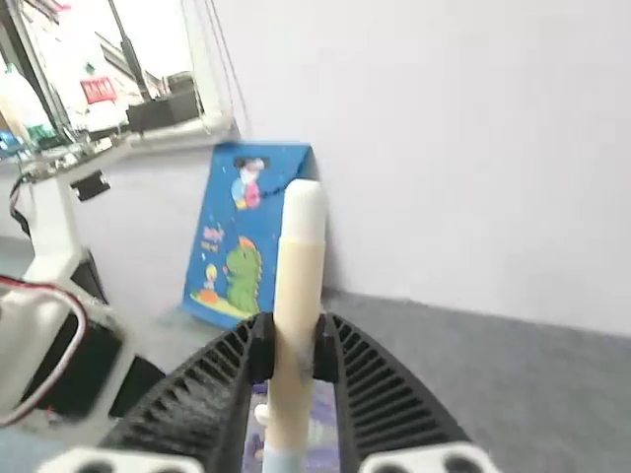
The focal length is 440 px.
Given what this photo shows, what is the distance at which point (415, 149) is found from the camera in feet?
1.692

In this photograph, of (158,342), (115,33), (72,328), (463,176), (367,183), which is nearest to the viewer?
(72,328)

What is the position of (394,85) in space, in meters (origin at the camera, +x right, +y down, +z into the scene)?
(0.079, -0.172, 0.503)

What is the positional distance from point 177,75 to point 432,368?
683mm

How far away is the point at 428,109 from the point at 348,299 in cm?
28.2

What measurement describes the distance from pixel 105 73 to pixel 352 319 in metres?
0.813

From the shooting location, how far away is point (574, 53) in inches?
15.45

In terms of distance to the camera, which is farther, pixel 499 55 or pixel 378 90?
pixel 378 90

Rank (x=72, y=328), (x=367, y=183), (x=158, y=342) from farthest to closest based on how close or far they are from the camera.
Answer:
(x=158, y=342) → (x=367, y=183) → (x=72, y=328)

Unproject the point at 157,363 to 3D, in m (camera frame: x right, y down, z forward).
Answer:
(-0.224, 0.168, 0.596)

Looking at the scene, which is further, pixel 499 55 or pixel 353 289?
pixel 353 289

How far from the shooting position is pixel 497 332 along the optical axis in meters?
0.499

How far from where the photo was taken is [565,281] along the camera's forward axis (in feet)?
1.532

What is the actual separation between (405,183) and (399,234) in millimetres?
68

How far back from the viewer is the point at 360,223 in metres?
0.599

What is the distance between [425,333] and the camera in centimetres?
52.5

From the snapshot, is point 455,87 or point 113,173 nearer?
point 455,87

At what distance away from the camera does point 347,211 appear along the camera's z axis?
605 millimetres

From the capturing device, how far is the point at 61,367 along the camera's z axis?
15.6 cm

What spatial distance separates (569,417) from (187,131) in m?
0.625

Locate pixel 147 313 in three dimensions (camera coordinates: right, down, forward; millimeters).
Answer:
(-440, 190, 1107)

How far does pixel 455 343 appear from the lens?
0.498 meters

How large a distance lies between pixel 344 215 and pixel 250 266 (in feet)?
0.483
